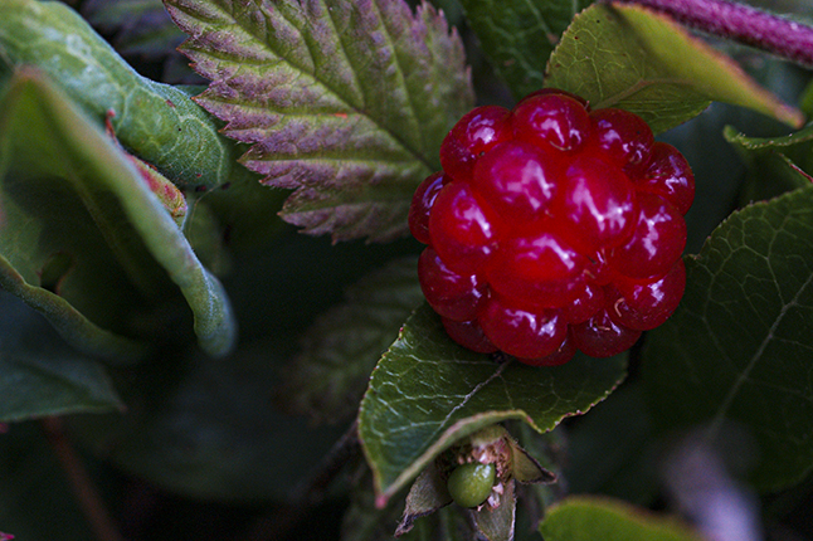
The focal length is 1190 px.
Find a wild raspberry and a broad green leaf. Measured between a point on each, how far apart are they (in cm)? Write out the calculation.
Wild raspberry: pixel (553, 230), depth: about 6.0 cm
Broad green leaf: pixel (778, 323), depth: about 6.6 cm
Offset in the image plane: about 1.4 cm
Depth offset = 6.6 - 6.0 = 0.6 cm
Straight-line distance = sqrt(offset in the image plane^2 + depth offset^2) = sqrt(1.4^2 + 0.6^2) = 1.5 cm
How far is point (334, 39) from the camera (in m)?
0.068
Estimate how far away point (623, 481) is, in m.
0.087
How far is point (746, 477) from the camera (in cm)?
7.6
